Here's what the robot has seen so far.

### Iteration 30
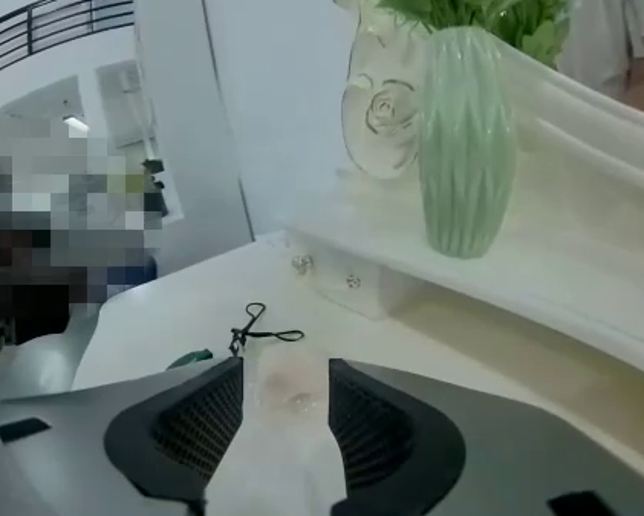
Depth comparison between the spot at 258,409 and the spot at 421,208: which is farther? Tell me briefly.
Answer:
The spot at 421,208, I'd say.
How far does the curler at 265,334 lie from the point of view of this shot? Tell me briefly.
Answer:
Its depth is about 21.2 cm.

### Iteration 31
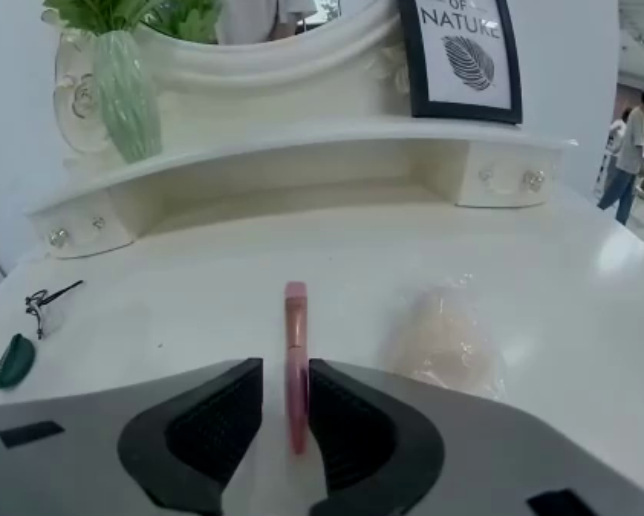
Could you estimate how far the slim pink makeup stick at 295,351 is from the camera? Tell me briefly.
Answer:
Estimated at 11.9 cm.
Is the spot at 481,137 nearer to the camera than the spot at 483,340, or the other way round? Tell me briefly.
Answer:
Going with the spot at 483,340.
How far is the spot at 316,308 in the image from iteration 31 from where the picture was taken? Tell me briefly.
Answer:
Close to 14.9 cm.
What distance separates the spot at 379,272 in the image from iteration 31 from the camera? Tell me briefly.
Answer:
17.4 cm from the camera.

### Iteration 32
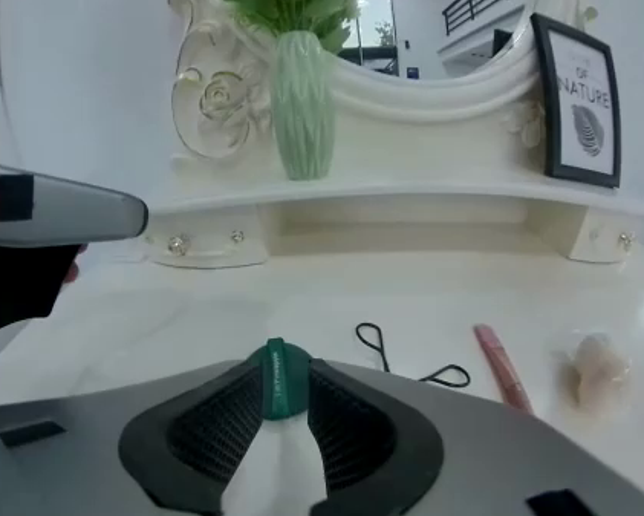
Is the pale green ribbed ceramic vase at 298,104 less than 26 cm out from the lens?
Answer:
yes
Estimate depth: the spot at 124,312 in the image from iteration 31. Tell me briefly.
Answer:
Depth: 14.4 cm.
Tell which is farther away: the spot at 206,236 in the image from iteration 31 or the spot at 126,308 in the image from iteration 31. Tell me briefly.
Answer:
I'd go with the spot at 206,236 in the image from iteration 31.
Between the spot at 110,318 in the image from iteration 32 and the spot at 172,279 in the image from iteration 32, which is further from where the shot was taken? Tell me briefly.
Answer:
That's the spot at 172,279 in the image from iteration 32.
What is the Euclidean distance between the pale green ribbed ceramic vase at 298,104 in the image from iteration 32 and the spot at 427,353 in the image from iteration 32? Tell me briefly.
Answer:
Close to 20.9 cm.
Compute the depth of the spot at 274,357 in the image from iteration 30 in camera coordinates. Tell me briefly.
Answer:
Estimated at 19.2 cm.
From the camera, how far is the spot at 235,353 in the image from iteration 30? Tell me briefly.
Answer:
I'd say 19.6 cm.
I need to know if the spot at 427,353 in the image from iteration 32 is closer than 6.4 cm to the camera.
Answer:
no
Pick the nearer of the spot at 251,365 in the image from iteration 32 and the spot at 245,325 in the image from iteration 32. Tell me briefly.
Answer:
The spot at 251,365 in the image from iteration 32 is nearer the lens.
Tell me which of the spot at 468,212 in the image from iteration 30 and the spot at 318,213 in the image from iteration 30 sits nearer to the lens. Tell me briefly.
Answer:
Should be the spot at 468,212 in the image from iteration 30.
